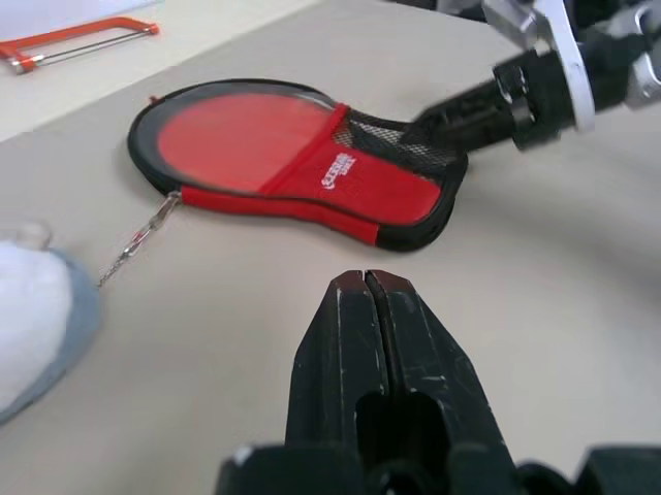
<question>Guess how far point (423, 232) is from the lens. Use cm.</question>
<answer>It's about 25.8 cm away.</answer>
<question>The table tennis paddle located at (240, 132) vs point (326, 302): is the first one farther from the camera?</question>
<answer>Yes.</answer>
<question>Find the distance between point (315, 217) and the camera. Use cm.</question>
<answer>26.8 cm or so.</answer>
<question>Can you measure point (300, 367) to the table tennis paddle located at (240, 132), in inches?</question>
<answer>Estimated: 11.9 in.</answer>
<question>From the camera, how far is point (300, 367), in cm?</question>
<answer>7.0 cm, roughly.</answer>
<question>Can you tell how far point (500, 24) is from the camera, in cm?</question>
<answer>Point (500, 24) sits about 26.9 cm away.</answer>
